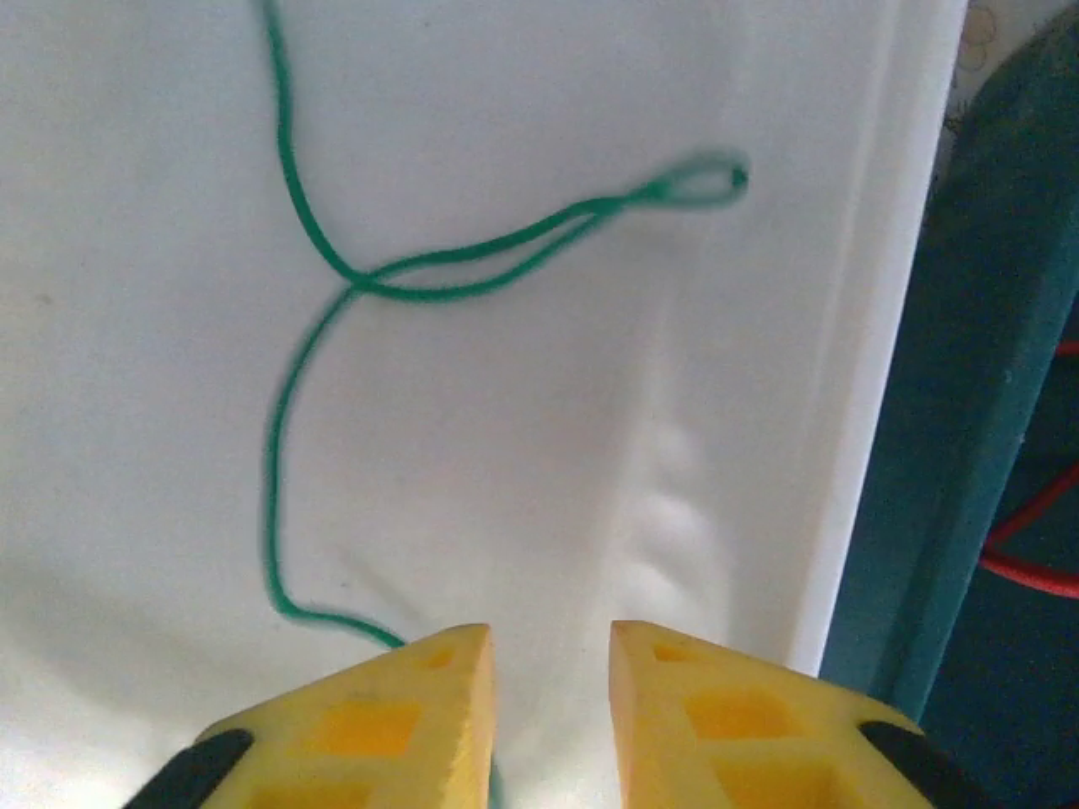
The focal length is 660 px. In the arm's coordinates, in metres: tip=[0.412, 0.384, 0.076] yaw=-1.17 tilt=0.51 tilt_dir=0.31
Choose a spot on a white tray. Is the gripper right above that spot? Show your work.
White tray: pixel (877, 337)
Going straight down, the gripper lands at: (537, 581)
Offset right in the picture ≈ 0.078 m
Offset up in the picture ≈ 0.054 m
Picture right, in the arm's axes = (cos(yaw), sin(yaw)) = (cos(-1.17), sin(-1.17)) = (0.390, -0.921)
Picture up, in the arm's axes = (-sin(yaw), cos(yaw)) = (0.921, 0.390)
Move = offset right * picture right + offset up * picture up = 0.078 * (0.390, -0.921) + 0.054 * (0.921, 0.390) = (0.080, -0.051) m
Target = tip + move = (0.412, 0.384) + (0.080, -0.051) = (0.492, 0.333) m
Distance to move = sqrt(0.080^2 + (-0.051)^2) = 0.095 m
Lined up (within 0.02 m)? 0.095 >= 0.02, so no
